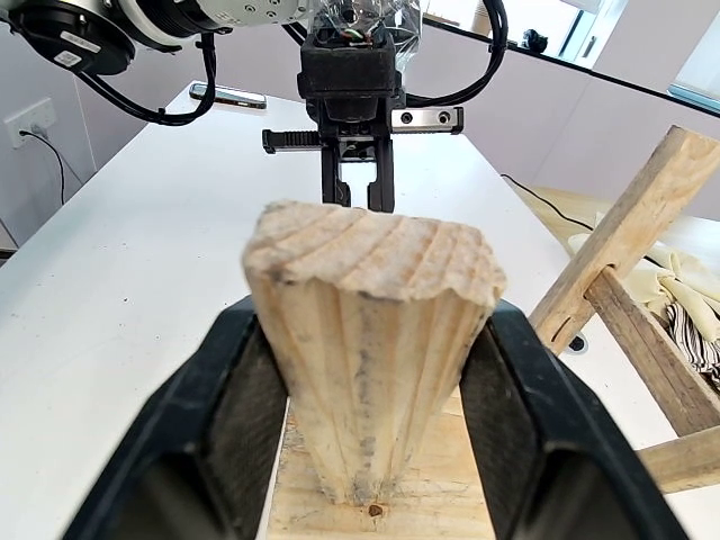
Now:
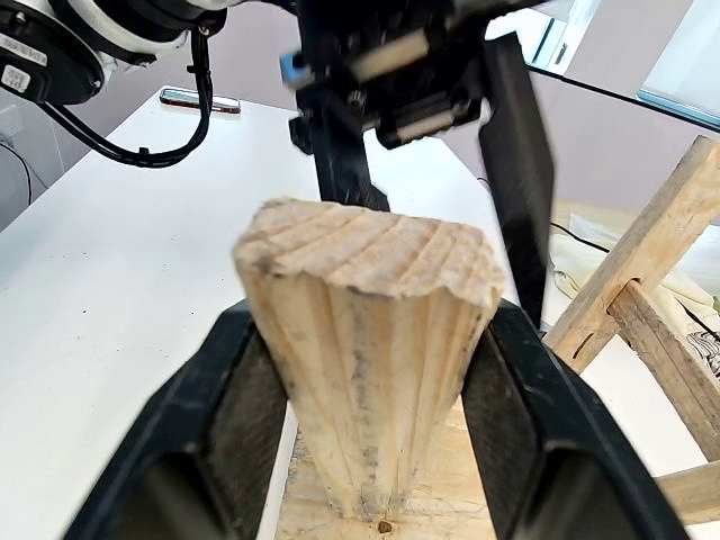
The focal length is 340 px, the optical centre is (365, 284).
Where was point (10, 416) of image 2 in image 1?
[58, 397]
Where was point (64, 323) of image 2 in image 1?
[106, 310]
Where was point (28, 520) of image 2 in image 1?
[76, 495]
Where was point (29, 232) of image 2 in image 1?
[71, 222]
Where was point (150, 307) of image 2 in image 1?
[185, 297]
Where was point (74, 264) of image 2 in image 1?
[114, 255]
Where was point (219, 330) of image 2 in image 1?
on the gripper
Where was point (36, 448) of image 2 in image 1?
[83, 427]
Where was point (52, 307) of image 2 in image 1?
[94, 295]
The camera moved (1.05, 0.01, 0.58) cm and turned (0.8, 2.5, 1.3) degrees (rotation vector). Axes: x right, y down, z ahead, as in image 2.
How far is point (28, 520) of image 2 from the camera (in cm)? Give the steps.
Same point in image 1: (76, 495)
Lens distortion: too large to triangulate
Depth: about 17.8 cm
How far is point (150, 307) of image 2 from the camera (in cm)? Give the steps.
Same point in image 1: (185, 297)
Lens distortion: small
With the camera's turn undone = (185, 297) rotated by (-0.8, -2.5, -1.3) degrees = (166, 306)
Disparity in x = 166 - 150 = 16 px
Pixels from centre = 166 - 365 = -199 px
Depth = (focal length * move right - pixels from centre * move ahead) / disparity = (340 * 1.05 - (-199) * 0.58) / 16 = (357 - (-115.42)) / 16 = 472.42 / 16 = 29.5 cm
